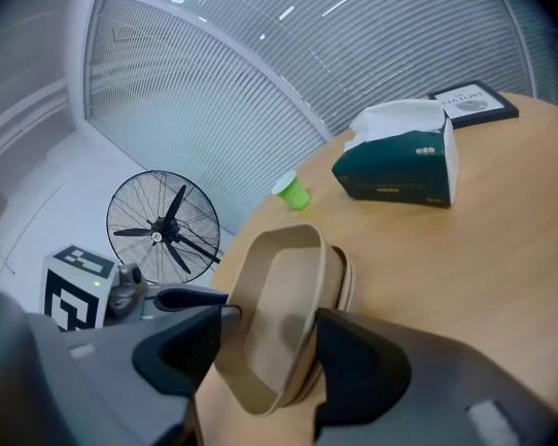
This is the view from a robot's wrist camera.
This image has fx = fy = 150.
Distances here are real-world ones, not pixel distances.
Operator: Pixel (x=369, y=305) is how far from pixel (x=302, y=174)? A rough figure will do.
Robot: approximately 0.46 meters
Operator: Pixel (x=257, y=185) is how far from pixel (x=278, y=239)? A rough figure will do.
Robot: approximately 0.80 meters
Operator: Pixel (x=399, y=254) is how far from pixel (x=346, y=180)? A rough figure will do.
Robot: approximately 0.13 meters
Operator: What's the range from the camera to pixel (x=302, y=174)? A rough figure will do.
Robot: approximately 0.53 meters
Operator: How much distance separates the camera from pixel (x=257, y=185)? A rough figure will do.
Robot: approximately 0.91 meters
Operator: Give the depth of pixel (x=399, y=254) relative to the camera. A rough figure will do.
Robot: approximately 0.15 meters
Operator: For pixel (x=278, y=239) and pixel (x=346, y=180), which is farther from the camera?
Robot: pixel (x=346, y=180)
